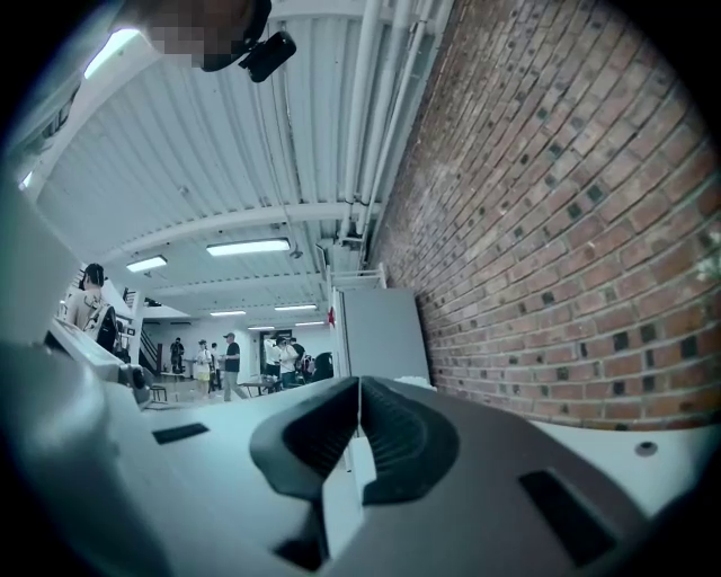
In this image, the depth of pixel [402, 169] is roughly 4.1ft.
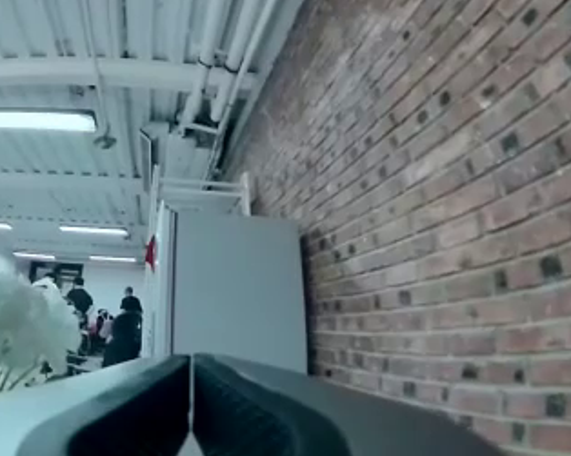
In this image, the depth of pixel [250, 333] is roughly 3.0ft.
